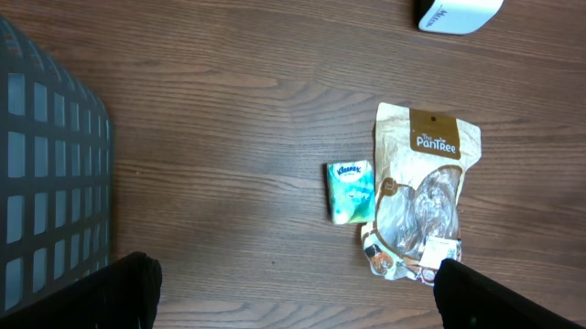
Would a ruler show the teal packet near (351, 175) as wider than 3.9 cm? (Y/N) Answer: Y
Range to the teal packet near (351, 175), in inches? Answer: 14.2 in
